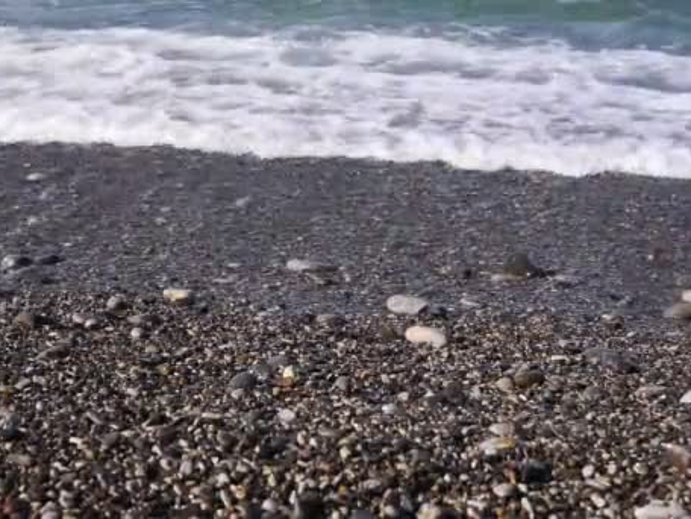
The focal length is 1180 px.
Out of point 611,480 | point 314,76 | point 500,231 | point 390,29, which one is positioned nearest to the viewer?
point 611,480

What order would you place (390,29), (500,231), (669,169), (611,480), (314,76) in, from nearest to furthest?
(611,480) < (500,231) < (669,169) < (314,76) < (390,29)

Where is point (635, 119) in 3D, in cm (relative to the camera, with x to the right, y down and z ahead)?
(171, -83, 702)

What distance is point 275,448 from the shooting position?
10.1ft

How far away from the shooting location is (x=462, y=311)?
14.0 feet

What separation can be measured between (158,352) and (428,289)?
1.20 meters

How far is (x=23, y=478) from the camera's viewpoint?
292cm

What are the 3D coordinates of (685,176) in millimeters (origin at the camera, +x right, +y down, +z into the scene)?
(1728, -420, 6048)

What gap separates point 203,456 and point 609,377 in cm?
134

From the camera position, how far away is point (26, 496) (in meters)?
2.85

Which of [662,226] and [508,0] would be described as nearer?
[662,226]

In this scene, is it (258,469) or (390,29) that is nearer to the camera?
(258,469)

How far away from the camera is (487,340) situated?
13.0 feet

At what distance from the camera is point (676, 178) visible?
6027 mm

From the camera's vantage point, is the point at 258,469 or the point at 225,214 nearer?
the point at 258,469

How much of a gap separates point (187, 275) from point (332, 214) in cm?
98

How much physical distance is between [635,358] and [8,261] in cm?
239

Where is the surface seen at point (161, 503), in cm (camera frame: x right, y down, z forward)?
(-45, 59, 286)

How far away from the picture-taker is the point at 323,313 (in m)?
4.20

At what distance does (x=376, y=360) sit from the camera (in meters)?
3.74

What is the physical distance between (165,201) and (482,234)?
147cm

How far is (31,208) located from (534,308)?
2355 mm

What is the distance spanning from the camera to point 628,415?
336 cm
